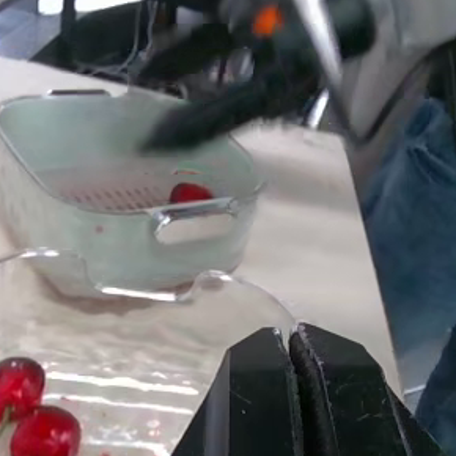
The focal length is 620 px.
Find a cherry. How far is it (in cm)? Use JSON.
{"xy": [47, 434], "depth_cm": 26.8}
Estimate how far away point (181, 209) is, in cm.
33.9
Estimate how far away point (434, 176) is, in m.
0.69
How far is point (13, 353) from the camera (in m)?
0.32
